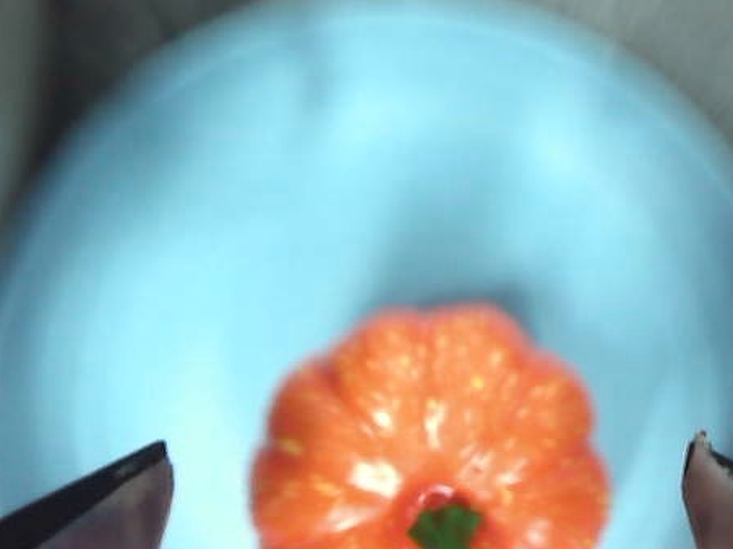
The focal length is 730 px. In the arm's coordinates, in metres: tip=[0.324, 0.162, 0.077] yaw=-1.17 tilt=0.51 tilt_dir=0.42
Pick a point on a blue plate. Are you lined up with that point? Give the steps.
Blue plate: pixel (386, 144)
Where the gripper would land: (431, 458)
Offset right in the image ≈ -0.013 m
Offset up in the image ≈ 0.083 m
Image right, in the arm's axes = (cos(yaw), sin(yaw)) = (cos(-1.17), sin(-1.17)) = (0.390, -0.921)
Image up, in the arm's axes = (-sin(yaw), cos(yaw)) = (0.921, 0.390)
Move = offset right × image right + offset up × image up = -0.013 × (0.390, -0.921) + 0.083 × (0.921, 0.390) = (0.071, 0.044) m
New position = tip + move = (0.324, 0.162) + (0.071, 0.044) = (0.395, 0.206) m
Length of the move = √(0.071² + 0.044²) = 0.084 m
Lined up (within 0.02 m)? 0.084 ≥ 0.02, so no
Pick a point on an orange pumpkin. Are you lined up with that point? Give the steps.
Orange pumpkin: pixel (433, 486)
Where the gripper would land: (431, 458)
Offset right in the image ≈ 0.001 m
Offset up in the image ≈ -0.005 m
Image right, in the arm's axes = (cos(yaw), sin(yaw)) = (cos(-1.17), sin(-1.17)) = (0.390, -0.921)
Image up, in the arm's axes = (-sin(yaw), cos(yaw)) = (0.921, 0.390)
Move = offset right × image right + offset up × image up = 0.001 × (0.390, -0.921) + (-0.005) × (0.921, 0.390) = (-0.004, -0.003) m
New position = tip + move = (0.324, 0.162) + (-0.004, -0.003) = (0.320, 0.159) m
Length of the move = √((-0.004)² + (-0.003)²) = 0.005 m
Lined up (within 0.02 m)? 0.005 < 0.02, so yes
